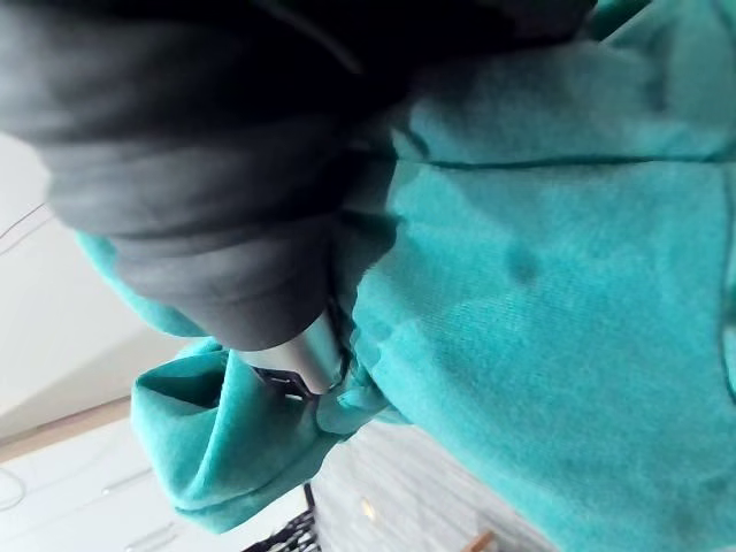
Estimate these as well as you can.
Need the closer of the surface at column 344, row 369 and the surface at column 401, row 300 to the camera. Return JSON.

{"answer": "surface at column 401, row 300"}

For this image, determine the depth of the surface at column 267, row 372. (in meters) Round it. Return JSON.

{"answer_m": 0.08}

For this image, determine the depth of the surface at column 452, row 59. (in meters) Round it. Return JSON.

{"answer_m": 0.05}

I want to know how far the surface at column 428, row 382 is from the camera. (in meters) Round it. Return JSON.

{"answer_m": 0.07}

How far off is the surface at column 467, row 381 from whoever took this picture, in meters? Round it. Return JSON.

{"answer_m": 0.07}

Camera distance of the surface at column 323, row 447, in meters? Round it. Return JSON.

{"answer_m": 0.11}

